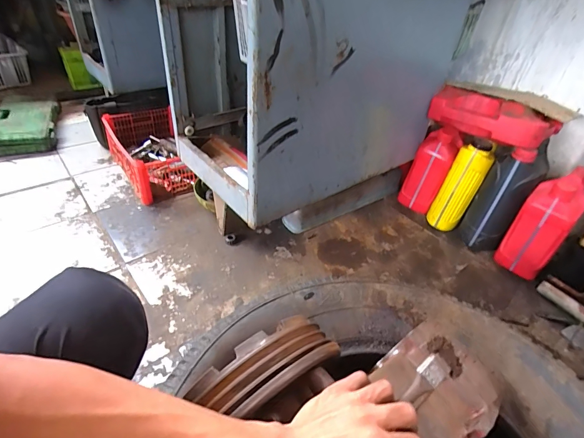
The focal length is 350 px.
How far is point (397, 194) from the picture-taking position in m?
1.222

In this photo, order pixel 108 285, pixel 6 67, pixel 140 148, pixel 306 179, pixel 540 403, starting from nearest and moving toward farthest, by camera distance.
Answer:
pixel 108 285, pixel 540 403, pixel 306 179, pixel 140 148, pixel 6 67

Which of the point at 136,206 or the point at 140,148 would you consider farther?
the point at 140,148

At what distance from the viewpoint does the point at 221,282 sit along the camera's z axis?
0.879 metres

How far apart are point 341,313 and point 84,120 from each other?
143.6 centimetres

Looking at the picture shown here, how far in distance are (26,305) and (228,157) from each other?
2.303ft

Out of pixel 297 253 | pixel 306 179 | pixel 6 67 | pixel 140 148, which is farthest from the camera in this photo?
pixel 6 67

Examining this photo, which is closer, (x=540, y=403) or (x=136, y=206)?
(x=540, y=403)

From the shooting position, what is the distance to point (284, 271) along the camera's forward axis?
36.54 inches

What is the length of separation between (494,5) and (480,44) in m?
0.102

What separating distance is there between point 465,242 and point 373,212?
0.285 meters

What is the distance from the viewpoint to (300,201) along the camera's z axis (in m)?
0.841

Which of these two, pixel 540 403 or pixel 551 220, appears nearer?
pixel 540 403

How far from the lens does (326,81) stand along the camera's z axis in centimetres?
69.0

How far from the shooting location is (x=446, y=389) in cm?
44.5

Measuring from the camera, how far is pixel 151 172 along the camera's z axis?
1.099m

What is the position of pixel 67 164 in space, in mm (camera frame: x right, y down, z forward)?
(-822, -199, 1251)

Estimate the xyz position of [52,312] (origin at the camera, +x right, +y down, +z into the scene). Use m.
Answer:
(-0.220, 0.085, 0.316)

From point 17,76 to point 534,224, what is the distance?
2.251 metres

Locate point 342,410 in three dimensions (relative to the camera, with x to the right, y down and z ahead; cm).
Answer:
(4.6, 17.5, 32.7)

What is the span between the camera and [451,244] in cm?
106.4

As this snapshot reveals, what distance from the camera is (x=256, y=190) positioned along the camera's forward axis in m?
0.723

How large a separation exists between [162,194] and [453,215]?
0.904 metres
